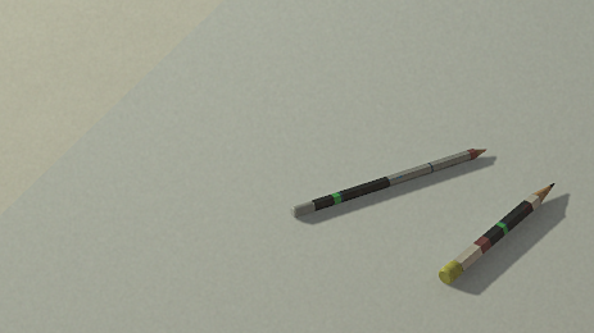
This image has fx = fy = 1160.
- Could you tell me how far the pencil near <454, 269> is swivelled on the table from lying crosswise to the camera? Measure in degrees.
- 49 deg.
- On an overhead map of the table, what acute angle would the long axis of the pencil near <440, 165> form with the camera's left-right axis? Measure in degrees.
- 29 deg.
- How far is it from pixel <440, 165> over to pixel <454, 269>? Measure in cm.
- 10.3 cm.
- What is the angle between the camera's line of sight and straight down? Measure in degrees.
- 54 deg.
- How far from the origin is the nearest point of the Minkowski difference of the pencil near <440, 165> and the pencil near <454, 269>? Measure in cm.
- 5.0 cm.
